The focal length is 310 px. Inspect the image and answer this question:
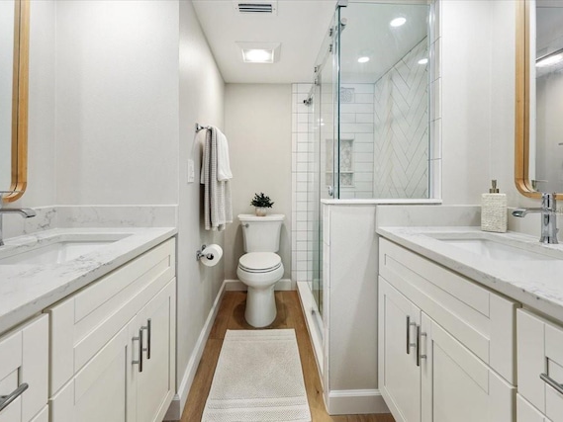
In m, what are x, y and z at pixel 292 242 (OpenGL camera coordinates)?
(0.12, -0.34, -3.30)

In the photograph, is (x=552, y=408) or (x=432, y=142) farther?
(x=432, y=142)

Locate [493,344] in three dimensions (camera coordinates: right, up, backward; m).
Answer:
(0.50, -0.32, -0.74)

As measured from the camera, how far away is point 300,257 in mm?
3308

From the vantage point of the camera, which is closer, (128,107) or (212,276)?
(128,107)

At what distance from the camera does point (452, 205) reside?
1.56 m

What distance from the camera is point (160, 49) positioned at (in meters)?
1.52

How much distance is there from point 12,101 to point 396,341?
6.03 feet

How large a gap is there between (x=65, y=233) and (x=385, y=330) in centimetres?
149

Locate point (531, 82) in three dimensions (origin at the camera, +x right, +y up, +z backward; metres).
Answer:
(1.03, 0.53, -1.28)

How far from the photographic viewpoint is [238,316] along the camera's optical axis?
2671mm

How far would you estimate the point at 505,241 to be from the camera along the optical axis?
4.11 ft

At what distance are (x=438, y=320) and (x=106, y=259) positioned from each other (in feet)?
3.38

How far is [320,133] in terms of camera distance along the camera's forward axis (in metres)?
2.48

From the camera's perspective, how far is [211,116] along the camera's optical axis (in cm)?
245

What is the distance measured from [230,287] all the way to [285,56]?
2.30m

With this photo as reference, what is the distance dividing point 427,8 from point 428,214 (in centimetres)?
111

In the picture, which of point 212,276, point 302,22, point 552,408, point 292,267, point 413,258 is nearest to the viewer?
point 552,408

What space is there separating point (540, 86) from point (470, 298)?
3.26ft

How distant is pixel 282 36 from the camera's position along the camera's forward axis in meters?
2.26

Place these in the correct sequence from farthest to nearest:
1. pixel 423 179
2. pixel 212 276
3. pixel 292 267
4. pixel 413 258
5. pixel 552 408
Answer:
pixel 292 267 → pixel 212 276 → pixel 423 179 → pixel 413 258 → pixel 552 408

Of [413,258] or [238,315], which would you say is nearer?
[413,258]

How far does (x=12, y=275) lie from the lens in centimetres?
71
